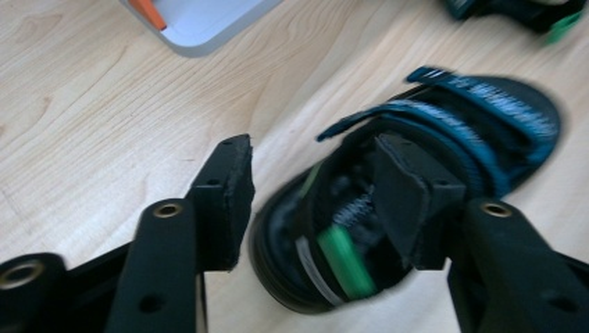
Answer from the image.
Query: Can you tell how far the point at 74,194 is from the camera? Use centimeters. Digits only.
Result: 18.7
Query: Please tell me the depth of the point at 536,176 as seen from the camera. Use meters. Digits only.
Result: 0.195
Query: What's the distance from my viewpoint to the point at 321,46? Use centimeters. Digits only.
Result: 22.9
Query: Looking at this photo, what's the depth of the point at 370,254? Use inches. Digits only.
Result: 4.9
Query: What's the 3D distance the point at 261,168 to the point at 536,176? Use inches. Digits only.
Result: 7.0
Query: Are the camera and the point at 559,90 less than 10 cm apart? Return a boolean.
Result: False
